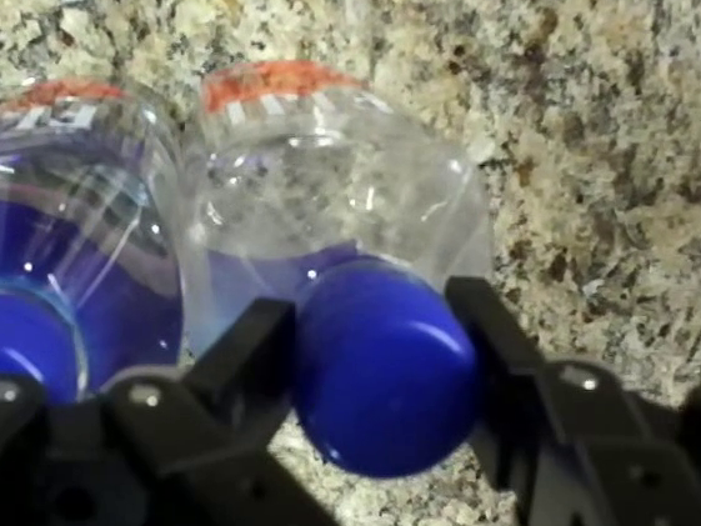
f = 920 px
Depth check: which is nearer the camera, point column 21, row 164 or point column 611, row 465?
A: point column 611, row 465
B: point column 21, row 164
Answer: A
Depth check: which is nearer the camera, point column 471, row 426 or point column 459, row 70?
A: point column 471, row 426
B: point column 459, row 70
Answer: A
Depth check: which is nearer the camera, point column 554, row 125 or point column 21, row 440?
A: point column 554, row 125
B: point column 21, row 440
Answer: B
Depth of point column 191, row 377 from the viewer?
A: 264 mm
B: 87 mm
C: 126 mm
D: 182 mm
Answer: C
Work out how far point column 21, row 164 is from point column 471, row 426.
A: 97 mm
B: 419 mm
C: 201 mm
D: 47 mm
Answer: A
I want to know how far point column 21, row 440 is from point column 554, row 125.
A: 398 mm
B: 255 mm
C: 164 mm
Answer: B
